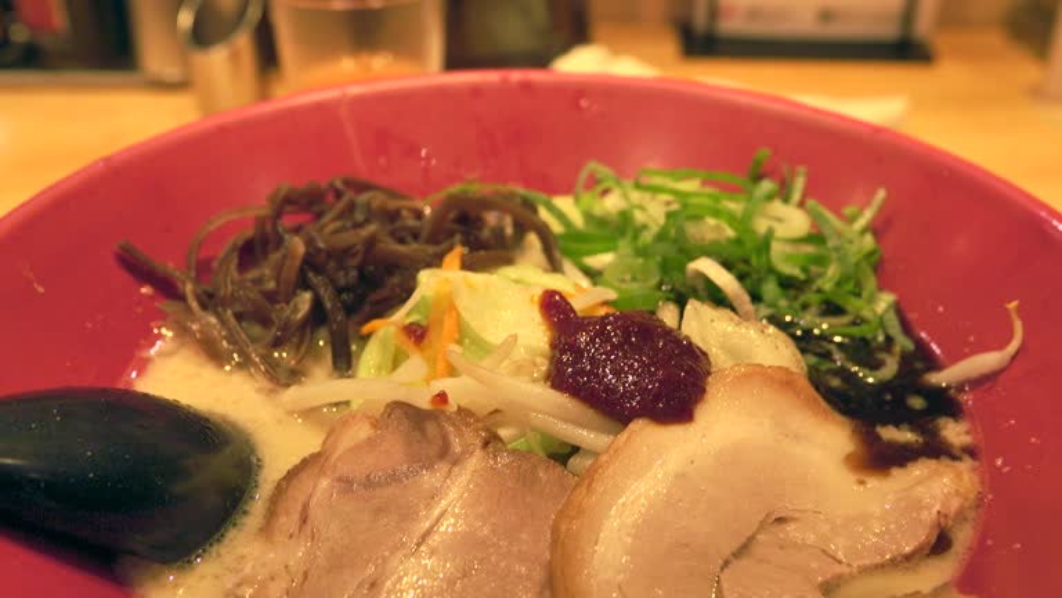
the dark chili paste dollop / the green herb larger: the green herb
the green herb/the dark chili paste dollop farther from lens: the green herb
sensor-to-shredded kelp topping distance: 26.1 cm
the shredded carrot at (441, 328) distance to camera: 24.2 cm
